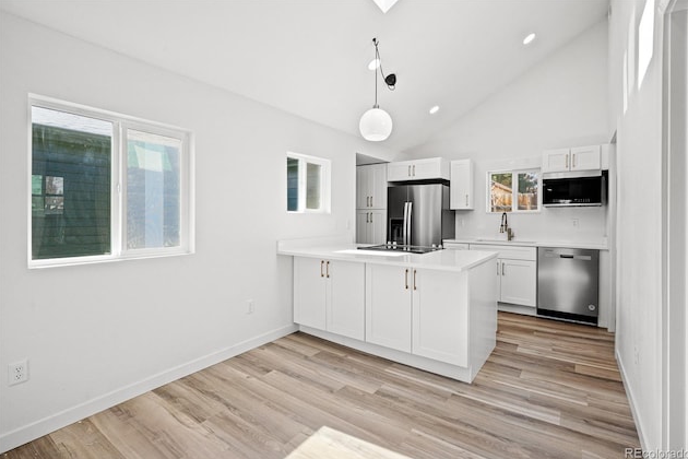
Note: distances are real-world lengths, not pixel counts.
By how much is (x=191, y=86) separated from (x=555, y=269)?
4412 millimetres

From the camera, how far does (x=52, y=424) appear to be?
2156 millimetres

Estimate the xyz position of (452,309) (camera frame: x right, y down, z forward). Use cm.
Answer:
(83, 62, 273)

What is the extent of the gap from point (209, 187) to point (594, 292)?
4349mm

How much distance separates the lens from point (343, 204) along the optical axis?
4633 mm

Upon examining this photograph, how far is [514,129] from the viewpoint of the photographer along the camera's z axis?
17.1 feet

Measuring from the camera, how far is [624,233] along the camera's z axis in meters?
2.88

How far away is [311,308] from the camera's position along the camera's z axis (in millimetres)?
3715

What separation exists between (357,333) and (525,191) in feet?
11.3

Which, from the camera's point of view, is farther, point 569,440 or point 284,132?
point 284,132

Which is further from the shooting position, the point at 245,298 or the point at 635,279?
the point at 245,298

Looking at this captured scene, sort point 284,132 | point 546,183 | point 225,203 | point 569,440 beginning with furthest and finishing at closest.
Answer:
point 546,183, point 284,132, point 225,203, point 569,440

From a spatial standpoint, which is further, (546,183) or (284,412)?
(546,183)

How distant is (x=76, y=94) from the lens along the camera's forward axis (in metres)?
2.25

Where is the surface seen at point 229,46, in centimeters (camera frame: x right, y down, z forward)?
(-87, -140, 274)

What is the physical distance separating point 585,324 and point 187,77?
4954 mm

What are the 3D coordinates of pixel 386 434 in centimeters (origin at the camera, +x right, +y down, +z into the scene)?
(25, 121, 211)

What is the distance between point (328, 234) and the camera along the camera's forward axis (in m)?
4.42

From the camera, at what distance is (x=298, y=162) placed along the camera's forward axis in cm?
410

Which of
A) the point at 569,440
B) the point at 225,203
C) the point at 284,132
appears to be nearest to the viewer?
the point at 569,440

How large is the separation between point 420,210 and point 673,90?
149 inches

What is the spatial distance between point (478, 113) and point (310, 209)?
10.4 ft

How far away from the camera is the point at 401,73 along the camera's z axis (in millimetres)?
3865
